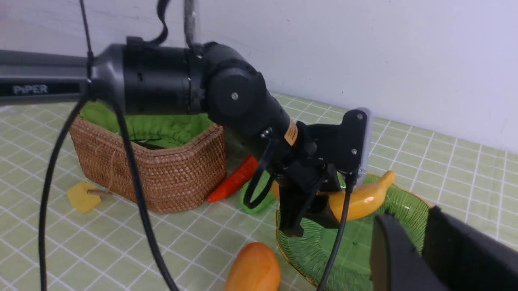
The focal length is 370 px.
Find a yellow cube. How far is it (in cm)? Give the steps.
Location: (83, 195)
Endpoints: (71, 206), (96, 187)
Size in pixels = √((96 - 71)² + (206 - 187)²) = 31 px
True size ≈ 5.6 cm
Depth = focal length × true size / size in pixels = 370 × 5.6 / 31 = 66.8 cm
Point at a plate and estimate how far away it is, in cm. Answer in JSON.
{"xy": [400, 210], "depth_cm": 59.0}
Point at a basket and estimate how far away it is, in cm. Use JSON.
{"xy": [170, 170], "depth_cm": 55.1}
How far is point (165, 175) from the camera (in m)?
0.55
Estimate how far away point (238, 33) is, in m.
0.93
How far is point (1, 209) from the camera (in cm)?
62.3
